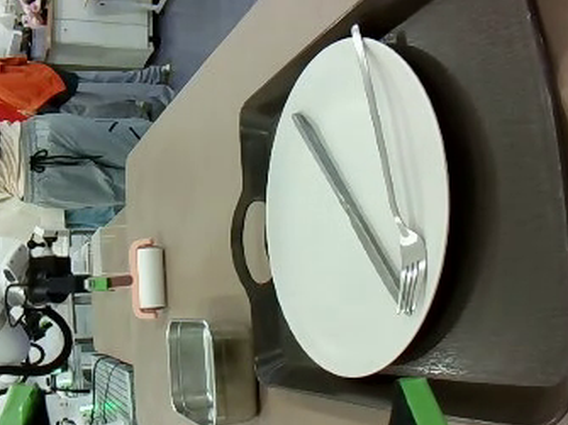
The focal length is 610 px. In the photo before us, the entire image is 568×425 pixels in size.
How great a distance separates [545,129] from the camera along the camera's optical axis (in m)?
0.317

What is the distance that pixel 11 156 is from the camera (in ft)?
5.977

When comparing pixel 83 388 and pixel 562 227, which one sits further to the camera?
pixel 83 388

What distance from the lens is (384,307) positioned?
0.430 m

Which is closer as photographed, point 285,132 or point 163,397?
point 285,132

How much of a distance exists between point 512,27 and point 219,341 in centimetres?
44.1

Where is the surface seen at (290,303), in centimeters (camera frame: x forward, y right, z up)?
(54.4, 0.7, -8.1)

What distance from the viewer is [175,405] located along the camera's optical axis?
77.1 centimetres

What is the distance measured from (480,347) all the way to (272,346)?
280 mm

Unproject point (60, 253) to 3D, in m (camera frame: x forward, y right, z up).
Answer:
(1.116, -0.425, -0.076)

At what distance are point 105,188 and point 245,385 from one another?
1423 mm

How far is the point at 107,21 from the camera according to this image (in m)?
4.124

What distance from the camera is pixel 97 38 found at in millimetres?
4083

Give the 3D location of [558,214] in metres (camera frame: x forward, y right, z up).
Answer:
(0.309, 0.148, 0.000)

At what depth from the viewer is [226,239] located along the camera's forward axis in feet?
2.492

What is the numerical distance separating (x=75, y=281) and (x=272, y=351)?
62.2 cm

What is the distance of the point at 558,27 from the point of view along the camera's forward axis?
30.7 centimetres

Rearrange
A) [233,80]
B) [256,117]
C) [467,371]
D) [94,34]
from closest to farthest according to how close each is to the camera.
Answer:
[467,371] < [256,117] < [233,80] < [94,34]

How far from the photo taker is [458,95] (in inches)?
15.05

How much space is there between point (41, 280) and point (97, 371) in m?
1.949

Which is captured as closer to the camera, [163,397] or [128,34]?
[163,397]

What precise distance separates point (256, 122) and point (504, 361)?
36.8 cm

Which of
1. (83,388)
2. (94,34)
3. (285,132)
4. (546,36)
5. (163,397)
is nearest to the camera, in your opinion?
(546,36)
